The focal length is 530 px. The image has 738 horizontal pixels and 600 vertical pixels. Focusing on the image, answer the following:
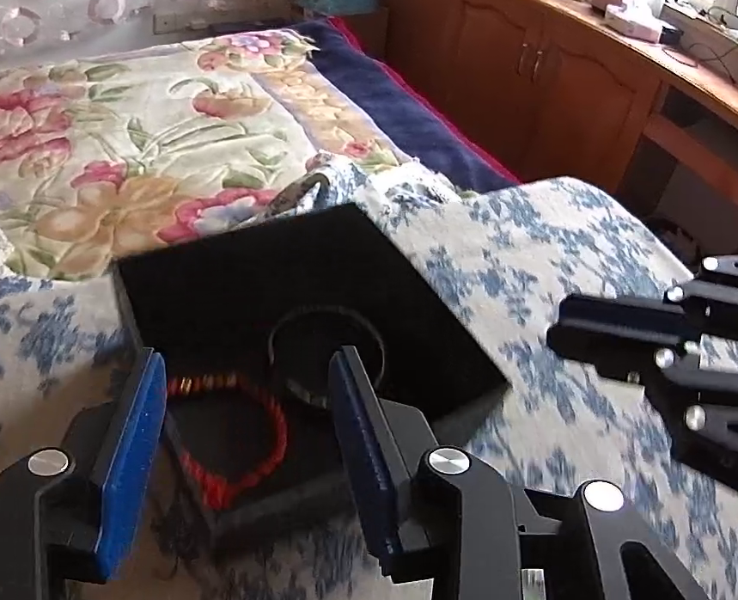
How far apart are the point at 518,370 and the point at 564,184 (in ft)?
0.73

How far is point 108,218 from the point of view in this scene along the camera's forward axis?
0.69m

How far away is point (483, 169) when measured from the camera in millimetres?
983

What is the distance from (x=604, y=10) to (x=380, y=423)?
167.4 centimetres

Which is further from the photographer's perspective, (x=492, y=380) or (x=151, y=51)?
(x=151, y=51)

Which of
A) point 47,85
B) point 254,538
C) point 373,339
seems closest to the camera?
point 254,538

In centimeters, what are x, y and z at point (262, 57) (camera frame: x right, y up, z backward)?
(-24.8, 60.0, -119.2)

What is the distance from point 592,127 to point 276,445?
135.7 cm

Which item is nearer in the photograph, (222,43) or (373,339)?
(373,339)

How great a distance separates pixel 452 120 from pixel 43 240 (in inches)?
55.30

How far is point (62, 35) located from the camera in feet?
5.00

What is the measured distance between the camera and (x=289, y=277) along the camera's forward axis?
0.882 ft

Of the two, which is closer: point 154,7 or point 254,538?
point 254,538

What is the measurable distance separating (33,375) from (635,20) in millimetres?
1497

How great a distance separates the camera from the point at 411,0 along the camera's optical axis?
1638 mm

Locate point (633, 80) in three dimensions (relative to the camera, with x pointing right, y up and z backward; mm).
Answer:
(702, 511, -1140)

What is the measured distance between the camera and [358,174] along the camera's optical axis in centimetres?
73.1

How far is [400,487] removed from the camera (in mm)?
79

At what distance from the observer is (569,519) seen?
7.5cm

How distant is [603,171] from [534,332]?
1.20 metres

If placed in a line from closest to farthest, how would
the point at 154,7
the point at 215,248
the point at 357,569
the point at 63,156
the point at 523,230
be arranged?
the point at 357,569 → the point at 215,248 → the point at 523,230 → the point at 63,156 → the point at 154,7

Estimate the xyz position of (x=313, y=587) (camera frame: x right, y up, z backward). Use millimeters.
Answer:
(-16, -117, -191)

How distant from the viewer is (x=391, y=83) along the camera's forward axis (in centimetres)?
118.2
